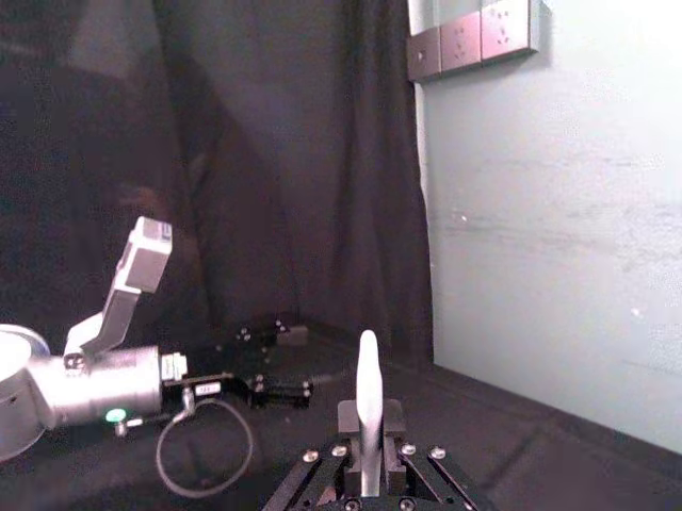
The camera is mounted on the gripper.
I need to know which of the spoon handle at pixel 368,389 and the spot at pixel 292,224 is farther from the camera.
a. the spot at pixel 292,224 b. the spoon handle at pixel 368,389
a
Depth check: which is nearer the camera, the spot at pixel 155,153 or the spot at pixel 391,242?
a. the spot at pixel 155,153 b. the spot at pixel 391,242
a
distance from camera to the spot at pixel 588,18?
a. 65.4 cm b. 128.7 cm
a
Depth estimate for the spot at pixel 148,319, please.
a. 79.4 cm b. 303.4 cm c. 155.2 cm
a
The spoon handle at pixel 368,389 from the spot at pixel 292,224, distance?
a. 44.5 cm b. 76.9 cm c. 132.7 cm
b
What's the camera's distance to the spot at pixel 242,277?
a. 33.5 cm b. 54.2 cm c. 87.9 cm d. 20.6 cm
c
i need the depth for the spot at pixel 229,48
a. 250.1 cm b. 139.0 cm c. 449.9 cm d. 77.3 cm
d
